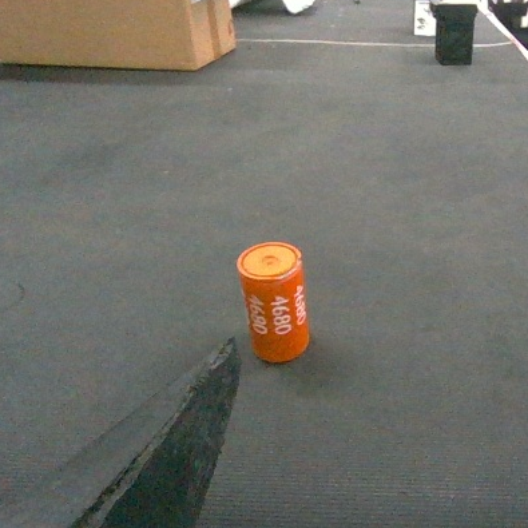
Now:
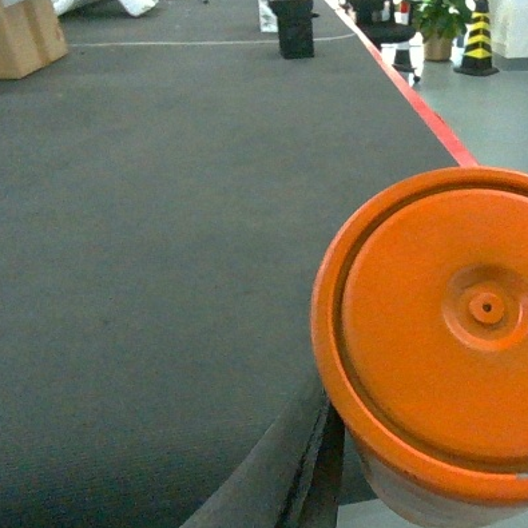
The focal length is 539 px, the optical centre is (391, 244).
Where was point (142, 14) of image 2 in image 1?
[300, 12]
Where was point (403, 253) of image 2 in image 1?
moved
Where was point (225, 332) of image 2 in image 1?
[408, 373]
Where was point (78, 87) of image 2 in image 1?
[246, 82]
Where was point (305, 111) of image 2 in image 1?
[468, 123]
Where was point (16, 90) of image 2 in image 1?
[192, 81]
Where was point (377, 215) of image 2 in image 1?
moved
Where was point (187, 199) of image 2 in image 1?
[356, 211]
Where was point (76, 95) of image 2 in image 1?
[245, 90]
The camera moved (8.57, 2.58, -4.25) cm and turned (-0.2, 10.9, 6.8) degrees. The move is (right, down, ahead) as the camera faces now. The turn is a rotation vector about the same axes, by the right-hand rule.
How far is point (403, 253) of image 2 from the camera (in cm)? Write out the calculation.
In image 1: it moved, so can't triangulate
Depth by eye ≈ 6.8 cm
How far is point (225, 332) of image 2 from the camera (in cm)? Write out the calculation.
In image 1: (408, 373)
Lens distortion: small
Without the rotation = (408, 373) rotated by (0.2, -10.9, -6.8) degrees = (320, 375)
Parallax in x = 320 - 225 = 95 px
Pixels from centre = 320 - 391 = -71 px
Depth = (focal length · move right - pixels from centre · move ahead) / parallax = (539 · 8.57 - (-71) · (-4.25)) / 95 = (4619.23 - 301.75) / 95 = 4317.48 / 95 = 45.4 cm
